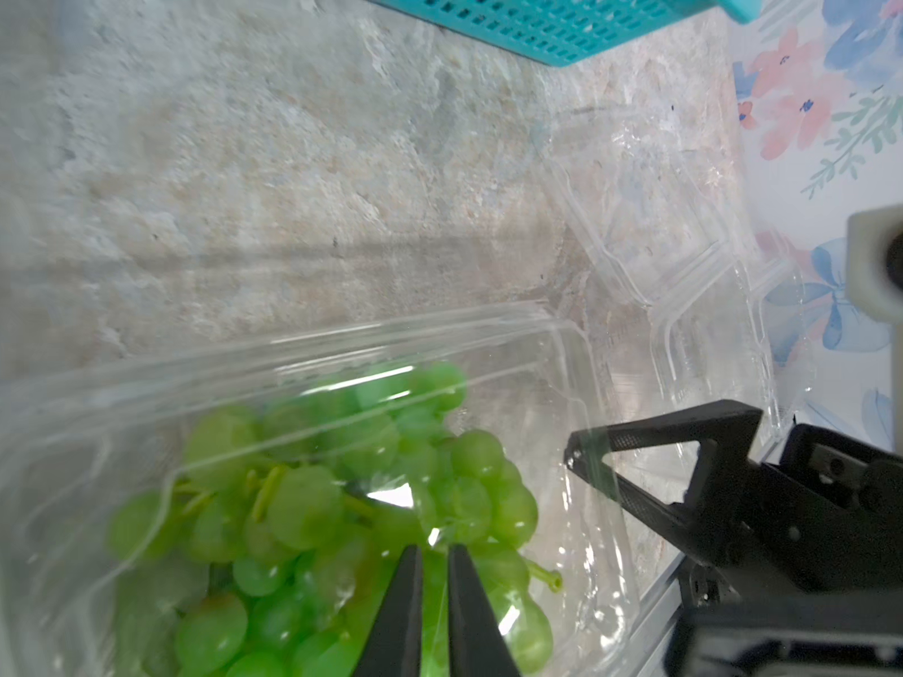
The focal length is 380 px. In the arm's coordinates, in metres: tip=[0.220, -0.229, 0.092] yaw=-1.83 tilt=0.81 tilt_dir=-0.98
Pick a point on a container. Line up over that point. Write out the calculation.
Container: at (88, 438)
Spot straight below the gripper: (327, 491)
Error right in the image ≈ -0.078 m
Error up in the image ≈ 0.027 m
Image right, in the arm's axes = (cos(yaw), sin(yaw)) = (cos(-1.83), sin(-1.83)) = (-0.256, -0.967)
Image up, in the arm's axes = (-sin(yaw), cos(yaw)) = (0.967, -0.256)
Move = error right × image right + error up × image up = -0.078 × (-0.256, -0.967) + 0.027 × (0.967, -0.256) = (0.046, 0.069) m
Goal = tip + move = (0.220, -0.229) + (0.046, 0.069) = (0.266, -0.160) m
Length of the move = √(0.046² + 0.069²) = 0.083 m
Lined up before the move (within 0.02 m)? 0.083 ≥ 0.02, so no
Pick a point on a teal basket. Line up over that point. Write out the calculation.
Teal basket: at (559, 31)
Spot straight below the gripper: (327, 491)
Error right in the image ≈ 0.116 m
Error up in the image ≈ 0.233 m
Image right, in the arm's axes = (cos(yaw), sin(yaw)) = (cos(-1.83), sin(-1.83)) = (-0.256, -0.967)
Image up, in the arm's axes = (-sin(yaw), cos(yaw)) = (0.967, -0.256)
Move = error right × image right + error up × image up = 0.116 × (-0.256, -0.967) + 0.233 × (0.967, -0.256) = (0.196, -0.172) m
Goal = tip + move = (0.220, -0.229) + (0.196, -0.172) = (0.416, -0.401) m
Length of the move = √(0.196² + (-0.172)²) = 0.261 m
Lined up before the move (within 0.02 m)? 0.261 ≥ 0.02, so no
